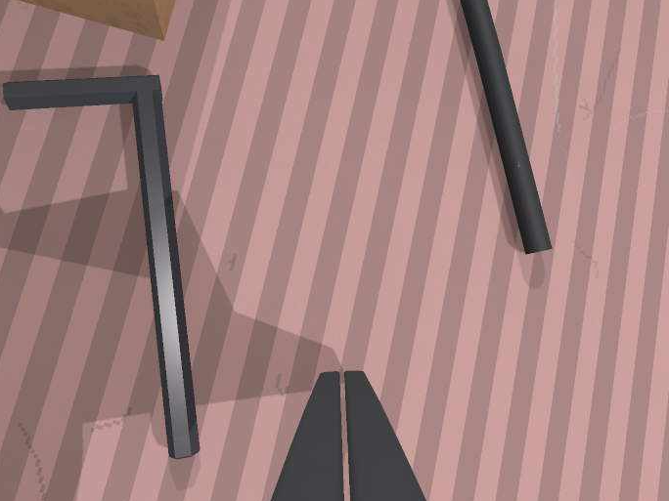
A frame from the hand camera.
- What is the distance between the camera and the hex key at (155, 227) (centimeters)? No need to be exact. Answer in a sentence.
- The distance from the camera to the hex key at (155, 227) is 11 centimeters.
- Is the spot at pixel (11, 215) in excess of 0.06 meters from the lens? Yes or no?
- yes
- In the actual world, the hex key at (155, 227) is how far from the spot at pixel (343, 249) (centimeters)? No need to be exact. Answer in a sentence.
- The spot at pixel (343, 249) lies at a distance from the hex key at (155, 227) of about 4 centimeters.
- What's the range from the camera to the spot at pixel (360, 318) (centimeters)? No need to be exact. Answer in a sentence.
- The spot at pixel (360, 318) is at a depth of 12 centimeters.
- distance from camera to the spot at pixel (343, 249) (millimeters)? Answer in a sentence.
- The estimated depth of the spot at pixel (343, 249) from the camera is 118 millimeters.
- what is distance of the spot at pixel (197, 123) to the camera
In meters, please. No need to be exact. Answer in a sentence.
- The spot at pixel (197, 123) has a depth from the camera of 0.11 meters.
